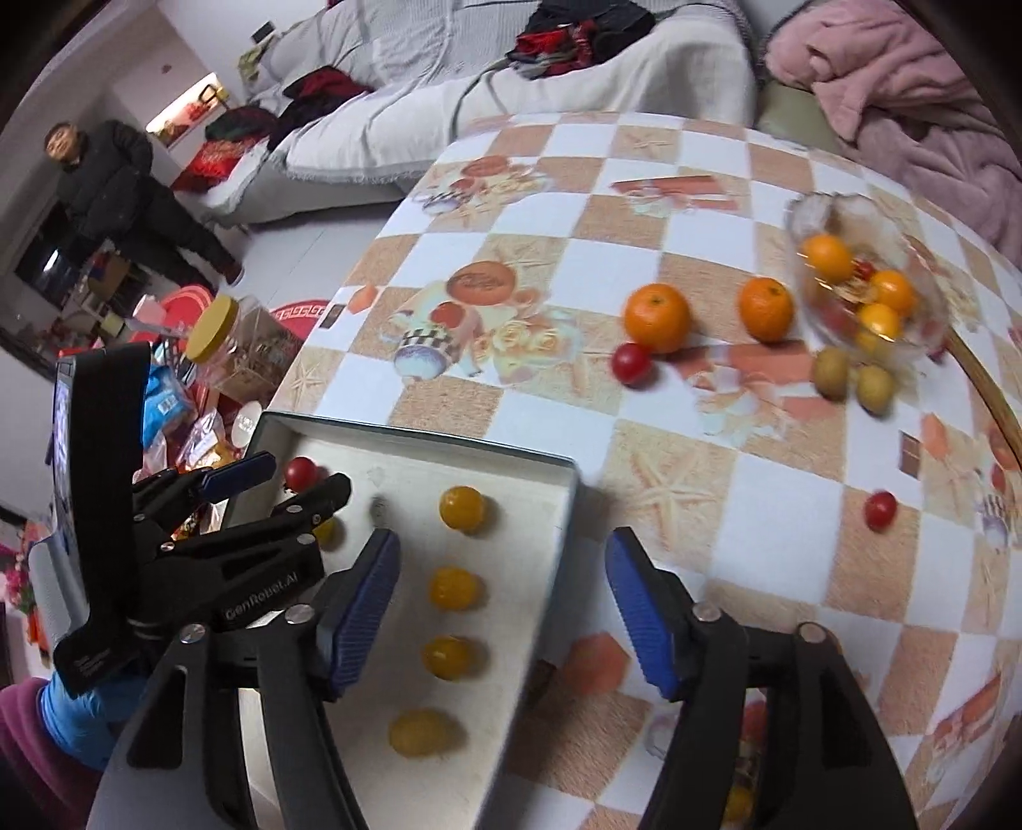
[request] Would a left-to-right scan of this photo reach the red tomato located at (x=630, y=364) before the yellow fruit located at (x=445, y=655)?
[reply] no
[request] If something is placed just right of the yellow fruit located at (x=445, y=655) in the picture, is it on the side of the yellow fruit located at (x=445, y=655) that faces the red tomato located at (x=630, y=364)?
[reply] yes
